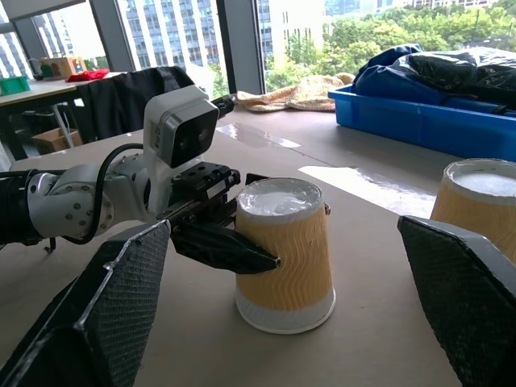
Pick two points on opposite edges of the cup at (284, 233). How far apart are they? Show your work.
Real size ≈ 10.4 cm
Endpoints: (284, 177), (286, 334)
Size in pixels = √((286 - 284)² + (334 - 177)²) = 157 px
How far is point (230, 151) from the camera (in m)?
0.514
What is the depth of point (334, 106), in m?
0.629
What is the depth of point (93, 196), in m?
0.262
